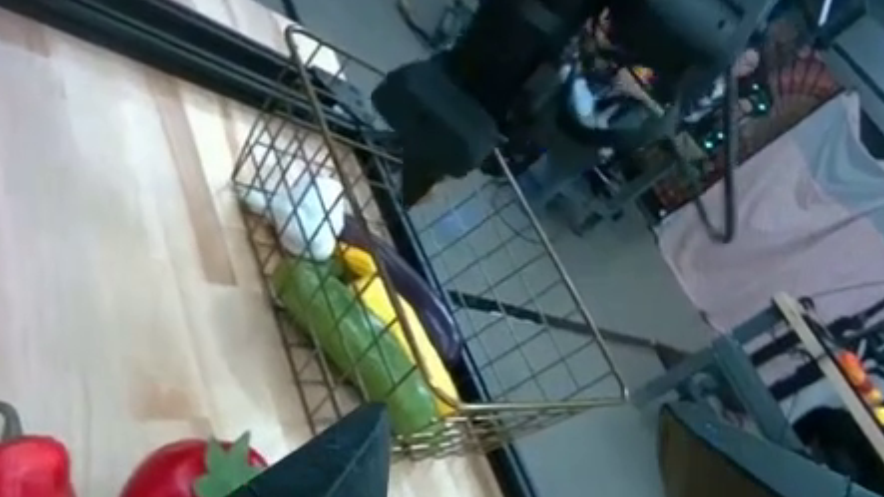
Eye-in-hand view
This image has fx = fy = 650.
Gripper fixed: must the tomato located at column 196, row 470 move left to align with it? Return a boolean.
False

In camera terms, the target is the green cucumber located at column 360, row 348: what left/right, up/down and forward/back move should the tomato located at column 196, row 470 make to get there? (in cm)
right: 3.8; up: 4.4; forward: 16.0

